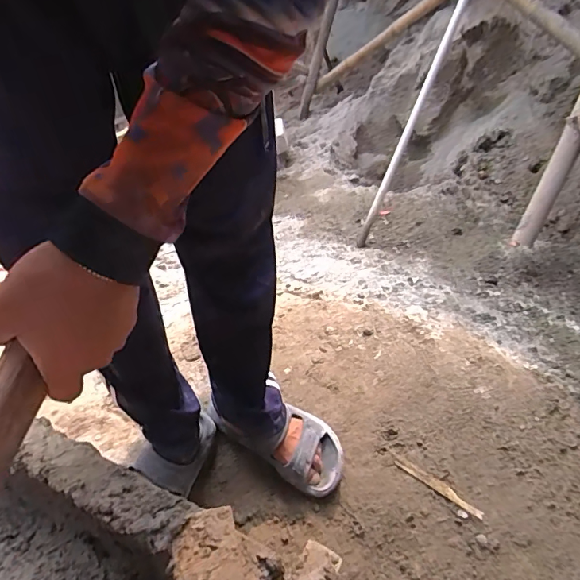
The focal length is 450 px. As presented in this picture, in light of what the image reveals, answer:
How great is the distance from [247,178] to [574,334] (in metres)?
0.955

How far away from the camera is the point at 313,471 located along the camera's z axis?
79.3cm

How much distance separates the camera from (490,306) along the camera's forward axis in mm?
1212

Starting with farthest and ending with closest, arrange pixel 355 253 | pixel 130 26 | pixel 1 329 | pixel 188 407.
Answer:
pixel 355 253 > pixel 188 407 > pixel 130 26 > pixel 1 329

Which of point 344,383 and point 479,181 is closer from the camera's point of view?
point 344,383

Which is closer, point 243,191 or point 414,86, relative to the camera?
point 243,191

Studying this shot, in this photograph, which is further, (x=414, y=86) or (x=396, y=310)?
(x=414, y=86)

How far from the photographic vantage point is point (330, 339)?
3.302 feet

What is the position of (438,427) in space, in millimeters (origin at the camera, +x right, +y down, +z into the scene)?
(288, 268, 869)

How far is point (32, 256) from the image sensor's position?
27.0 centimetres

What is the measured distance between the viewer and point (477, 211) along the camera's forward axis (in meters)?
1.915

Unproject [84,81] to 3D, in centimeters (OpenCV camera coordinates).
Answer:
(-19.0, -19.2, 41.2)

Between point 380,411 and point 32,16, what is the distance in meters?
0.795

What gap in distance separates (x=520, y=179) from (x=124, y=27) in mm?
2019

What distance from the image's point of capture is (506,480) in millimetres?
815

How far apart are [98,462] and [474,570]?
2.117 ft

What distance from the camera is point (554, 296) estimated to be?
134.6 cm

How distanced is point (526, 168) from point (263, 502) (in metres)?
1.911

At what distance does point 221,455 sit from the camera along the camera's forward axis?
83.2 cm

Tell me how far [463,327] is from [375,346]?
9.10 inches

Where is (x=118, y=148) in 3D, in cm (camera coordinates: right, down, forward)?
(-10.6, -8.8, 27.7)

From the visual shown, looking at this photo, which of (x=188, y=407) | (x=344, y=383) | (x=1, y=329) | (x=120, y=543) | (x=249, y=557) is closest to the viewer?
(x=1, y=329)

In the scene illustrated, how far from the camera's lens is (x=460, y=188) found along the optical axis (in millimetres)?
2058
